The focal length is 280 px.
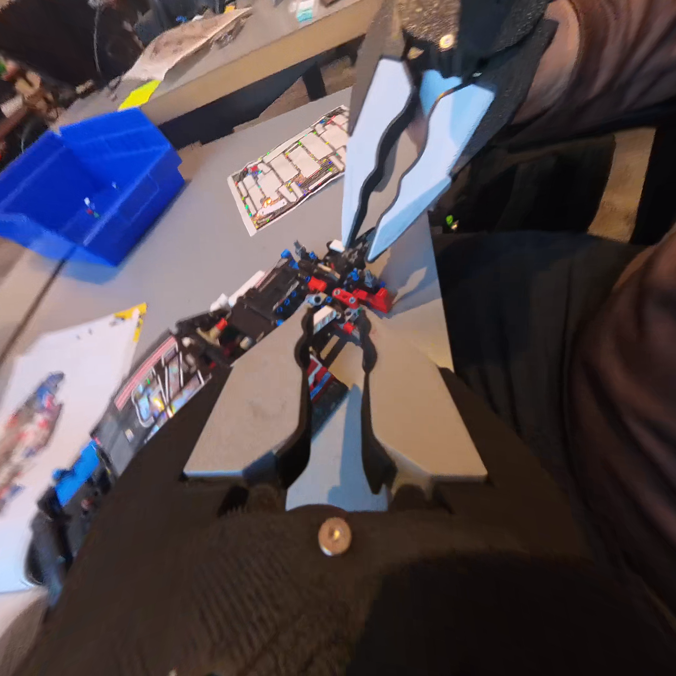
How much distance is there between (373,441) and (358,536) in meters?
0.024

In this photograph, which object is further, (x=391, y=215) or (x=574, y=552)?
(x=391, y=215)

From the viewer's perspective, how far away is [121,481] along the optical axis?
2.44 inches

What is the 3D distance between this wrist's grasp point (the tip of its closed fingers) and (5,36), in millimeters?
996

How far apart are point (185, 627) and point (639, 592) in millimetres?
275

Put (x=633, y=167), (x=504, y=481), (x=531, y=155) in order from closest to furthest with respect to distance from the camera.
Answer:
(x=504, y=481), (x=531, y=155), (x=633, y=167)

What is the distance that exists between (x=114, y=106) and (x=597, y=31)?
2.388 feet

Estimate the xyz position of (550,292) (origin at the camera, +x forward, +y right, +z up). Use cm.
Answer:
(27.7, 20.8, 4.5)

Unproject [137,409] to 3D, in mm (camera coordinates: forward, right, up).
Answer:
(175, -124, -44)

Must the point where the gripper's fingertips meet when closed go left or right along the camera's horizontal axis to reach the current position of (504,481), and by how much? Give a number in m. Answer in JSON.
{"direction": "right", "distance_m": 0.036}

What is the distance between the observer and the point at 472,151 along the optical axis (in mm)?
149

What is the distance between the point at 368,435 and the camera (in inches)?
2.87

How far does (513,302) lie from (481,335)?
45mm

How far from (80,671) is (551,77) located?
0.298 m

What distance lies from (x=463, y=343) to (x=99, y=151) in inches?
26.58

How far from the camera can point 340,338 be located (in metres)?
0.233

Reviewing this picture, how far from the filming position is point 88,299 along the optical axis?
39.6cm

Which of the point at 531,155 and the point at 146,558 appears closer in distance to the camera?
the point at 146,558

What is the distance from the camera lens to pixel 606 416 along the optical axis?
0.608 ft

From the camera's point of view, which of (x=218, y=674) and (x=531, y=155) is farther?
(x=531, y=155)

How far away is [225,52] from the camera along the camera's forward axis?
1.469 feet

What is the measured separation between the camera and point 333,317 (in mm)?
207

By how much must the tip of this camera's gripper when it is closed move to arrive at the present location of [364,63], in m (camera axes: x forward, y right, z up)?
(0.010, 0.016, 0.142)

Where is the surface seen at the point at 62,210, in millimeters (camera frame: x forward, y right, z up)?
(538, -522, 241)

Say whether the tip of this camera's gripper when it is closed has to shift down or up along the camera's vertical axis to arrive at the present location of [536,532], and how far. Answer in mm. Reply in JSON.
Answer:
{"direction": "down", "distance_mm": 52}

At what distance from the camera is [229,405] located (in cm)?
8.0

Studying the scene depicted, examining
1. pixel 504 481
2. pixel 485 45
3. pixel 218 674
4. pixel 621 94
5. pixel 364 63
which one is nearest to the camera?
pixel 218 674
